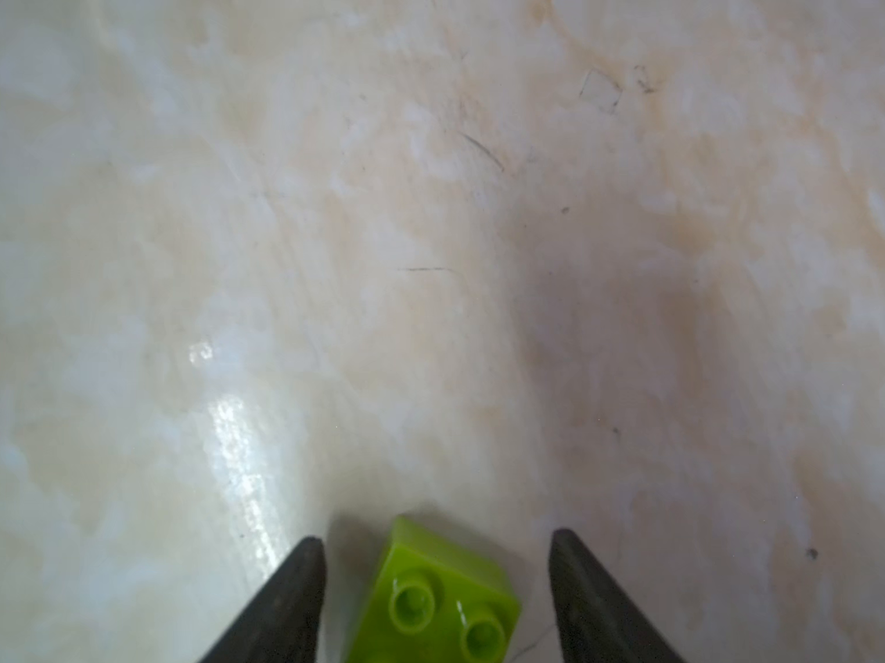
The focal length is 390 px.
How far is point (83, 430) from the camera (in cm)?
10.2
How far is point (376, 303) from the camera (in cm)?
11.1
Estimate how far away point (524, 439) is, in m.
0.110
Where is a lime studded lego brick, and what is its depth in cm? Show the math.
Location: (442, 610)
Endpoints: (365, 605), (504, 654)
Span in pixels = √((504 - 365)² + (654 - 605)²) = 147 px
Actual span ≈ 3.1 cm
Depth = focal length × actual span / span in pixels = 390 × 3.1 / 147 = 8.2 cm
